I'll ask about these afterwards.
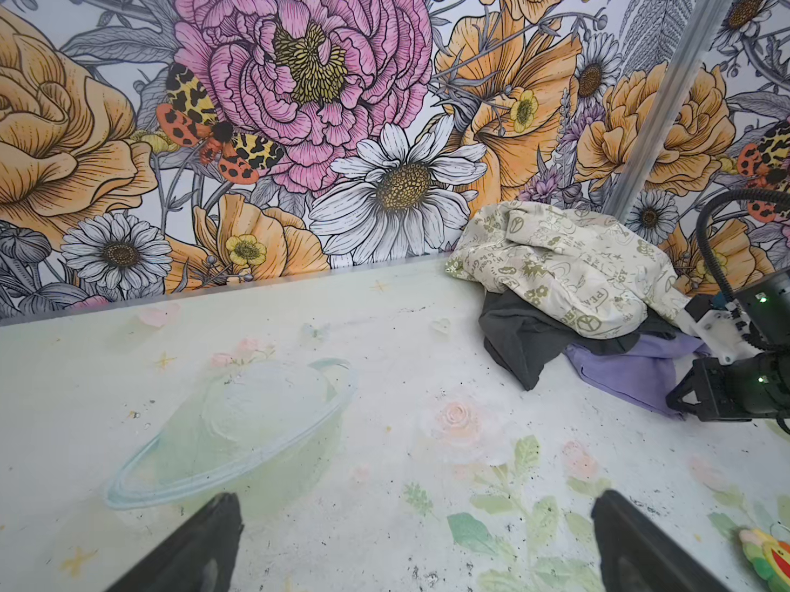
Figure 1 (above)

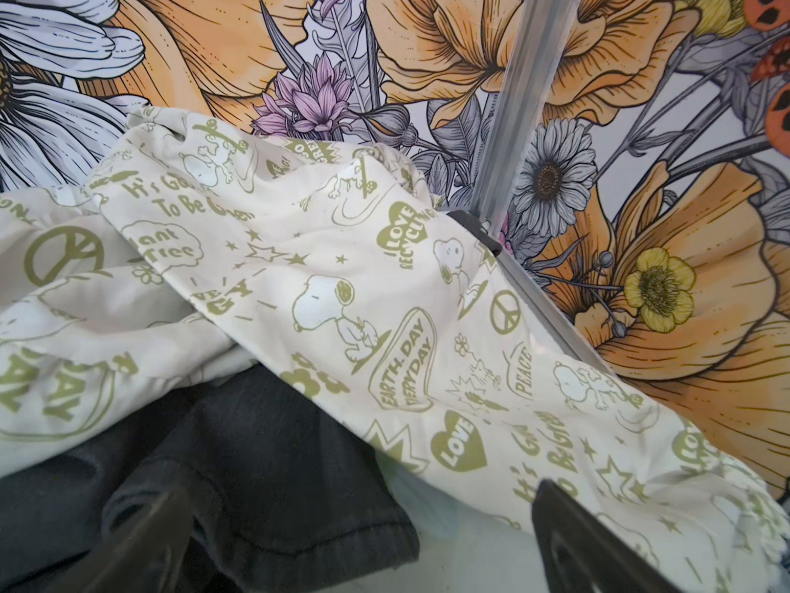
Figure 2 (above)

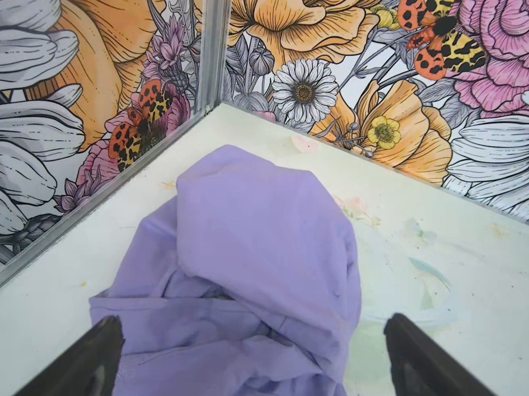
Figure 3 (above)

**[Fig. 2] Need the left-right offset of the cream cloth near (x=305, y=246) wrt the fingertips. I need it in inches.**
1.3 to the left

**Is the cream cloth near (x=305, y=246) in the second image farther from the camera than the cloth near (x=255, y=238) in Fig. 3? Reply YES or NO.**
NO

